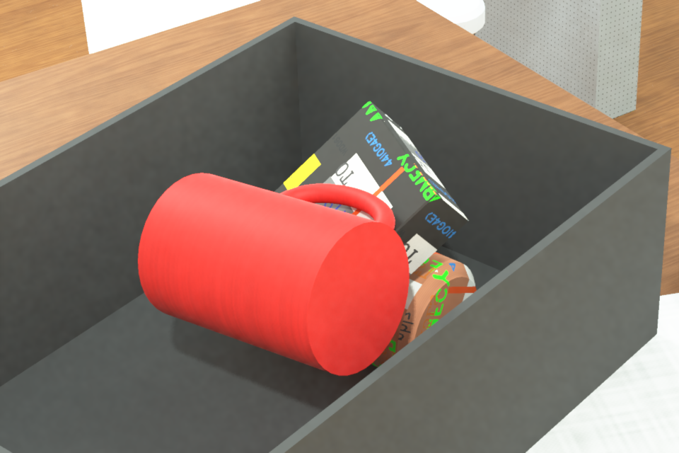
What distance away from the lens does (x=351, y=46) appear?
1053mm

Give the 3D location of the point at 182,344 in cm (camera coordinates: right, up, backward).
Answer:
(-8.8, -6.6, -100.6)

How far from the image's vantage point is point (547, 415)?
929 millimetres

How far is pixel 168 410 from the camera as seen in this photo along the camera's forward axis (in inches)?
37.68

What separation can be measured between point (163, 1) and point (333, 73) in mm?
989

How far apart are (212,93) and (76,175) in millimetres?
108

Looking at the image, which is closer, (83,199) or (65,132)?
(83,199)

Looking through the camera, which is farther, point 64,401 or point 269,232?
point 64,401

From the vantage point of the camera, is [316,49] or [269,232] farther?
[316,49]

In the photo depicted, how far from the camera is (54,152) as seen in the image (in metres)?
0.956

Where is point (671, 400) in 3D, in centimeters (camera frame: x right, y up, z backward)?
(17.6, -9.2, -95.4)

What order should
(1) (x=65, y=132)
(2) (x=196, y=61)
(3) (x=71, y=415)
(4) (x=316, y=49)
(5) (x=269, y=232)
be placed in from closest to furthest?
(5) (x=269, y=232) < (3) (x=71, y=415) < (4) (x=316, y=49) < (1) (x=65, y=132) < (2) (x=196, y=61)

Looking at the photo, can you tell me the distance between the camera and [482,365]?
0.856 meters

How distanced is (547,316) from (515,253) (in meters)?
0.153

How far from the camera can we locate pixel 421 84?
3.379ft

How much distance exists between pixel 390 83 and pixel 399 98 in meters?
0.010

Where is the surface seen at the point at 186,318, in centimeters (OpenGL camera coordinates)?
(-7.5, -4.5, -88.2)

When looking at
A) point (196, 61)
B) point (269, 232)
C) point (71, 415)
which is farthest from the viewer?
point (196, 61)

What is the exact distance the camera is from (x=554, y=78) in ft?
8.911

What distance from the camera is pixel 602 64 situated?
103.16 inches

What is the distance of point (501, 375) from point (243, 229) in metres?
0.145

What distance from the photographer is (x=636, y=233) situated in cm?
94.0

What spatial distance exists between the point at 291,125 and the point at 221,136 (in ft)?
0.212
